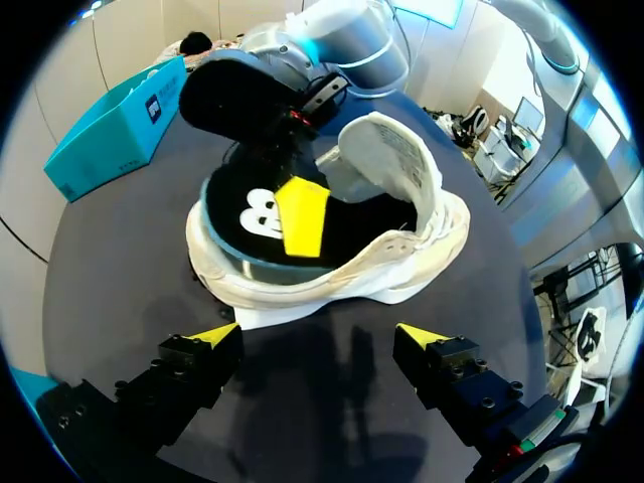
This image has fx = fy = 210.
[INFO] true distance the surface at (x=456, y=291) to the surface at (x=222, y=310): 26.8cm
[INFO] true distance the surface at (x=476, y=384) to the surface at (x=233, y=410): 20.0cm
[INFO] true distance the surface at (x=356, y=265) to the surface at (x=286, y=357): 12.0cm
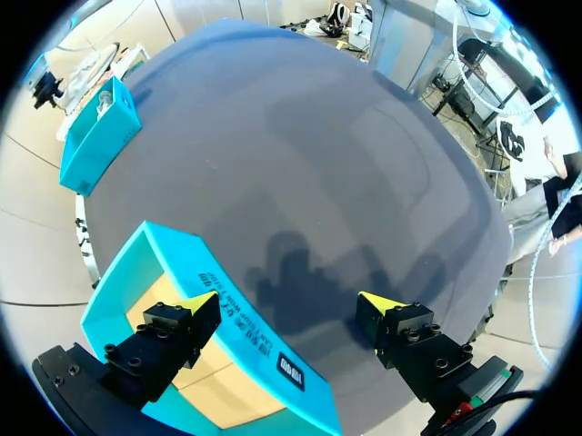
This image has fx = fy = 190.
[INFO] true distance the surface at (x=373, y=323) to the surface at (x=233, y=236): 26.9cm
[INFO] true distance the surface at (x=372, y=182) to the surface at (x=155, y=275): 43.7cm
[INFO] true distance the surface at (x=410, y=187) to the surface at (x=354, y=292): 23.0cm
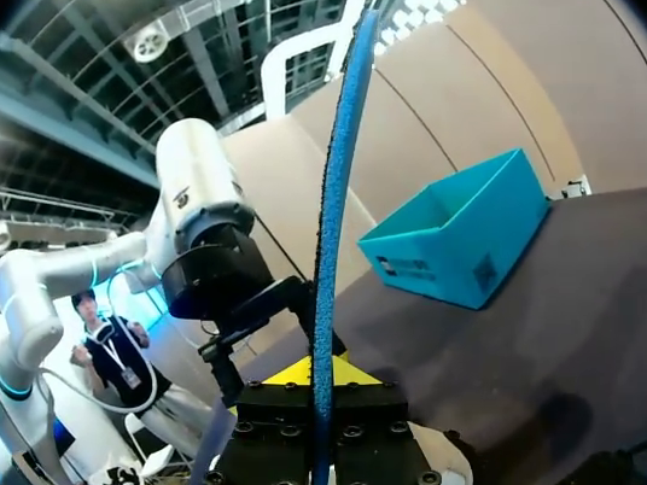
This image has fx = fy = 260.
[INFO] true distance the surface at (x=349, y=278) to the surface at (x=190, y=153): 153.3cm
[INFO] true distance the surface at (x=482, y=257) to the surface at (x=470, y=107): 181.2cm
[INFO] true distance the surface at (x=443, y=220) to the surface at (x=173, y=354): 198.4cm
